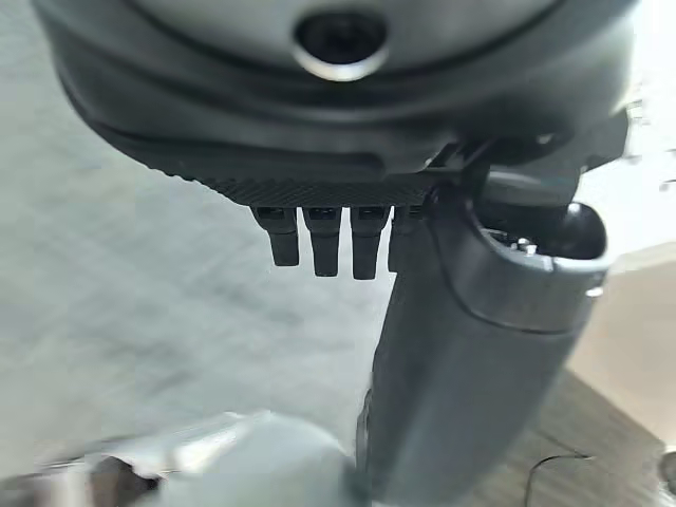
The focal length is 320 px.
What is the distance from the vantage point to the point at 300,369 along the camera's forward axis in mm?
625

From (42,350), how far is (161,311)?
154 millimetres

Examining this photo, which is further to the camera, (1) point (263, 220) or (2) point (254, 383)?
(2) point (254, 383)

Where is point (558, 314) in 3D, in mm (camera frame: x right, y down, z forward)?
(39, 9, 61)

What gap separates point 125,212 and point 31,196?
0.124 meters

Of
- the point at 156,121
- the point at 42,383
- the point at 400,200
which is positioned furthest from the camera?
the point at 42,383

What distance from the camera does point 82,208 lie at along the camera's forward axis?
0.512 m

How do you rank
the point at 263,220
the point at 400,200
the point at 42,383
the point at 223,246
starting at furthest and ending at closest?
the point at 223,246 → the point at 42,383 → the point at 263,220 → the point at 400,200

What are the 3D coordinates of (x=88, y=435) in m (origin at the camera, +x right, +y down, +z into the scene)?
(-0.380, 0.242, 0.451)

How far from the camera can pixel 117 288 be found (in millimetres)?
510

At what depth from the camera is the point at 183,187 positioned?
593 millimetres

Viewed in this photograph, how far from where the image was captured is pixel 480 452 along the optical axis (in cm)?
8.1

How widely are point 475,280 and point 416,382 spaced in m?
0.030

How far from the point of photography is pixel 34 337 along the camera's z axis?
0.448 metres

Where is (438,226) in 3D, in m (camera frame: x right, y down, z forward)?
(0.017, -0.008, 0.063)

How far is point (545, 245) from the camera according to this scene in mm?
65

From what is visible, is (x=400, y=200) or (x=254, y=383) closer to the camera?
(x=400, y=200)

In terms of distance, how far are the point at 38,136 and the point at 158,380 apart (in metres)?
0.440

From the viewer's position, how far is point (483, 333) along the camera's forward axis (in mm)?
65

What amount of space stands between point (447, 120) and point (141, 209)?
2.078 ft

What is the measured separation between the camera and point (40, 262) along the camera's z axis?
471mm

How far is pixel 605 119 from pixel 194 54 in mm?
65
